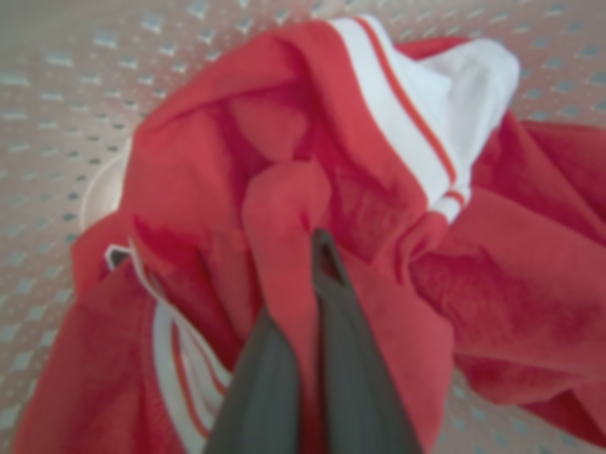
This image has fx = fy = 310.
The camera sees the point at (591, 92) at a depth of 12.3 centimeters.
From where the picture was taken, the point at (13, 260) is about 12.4 centimeters away.
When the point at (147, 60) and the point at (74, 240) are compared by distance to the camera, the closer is the point at (147, 60).
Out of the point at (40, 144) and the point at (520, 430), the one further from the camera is the point at (520, 430).
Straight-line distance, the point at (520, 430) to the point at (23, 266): 24.6 centimeters.
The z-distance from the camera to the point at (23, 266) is 12.9 centimeters.
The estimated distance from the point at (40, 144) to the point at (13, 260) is 5.1 centimeters.
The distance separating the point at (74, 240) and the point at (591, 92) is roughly 24.8 centimeters.
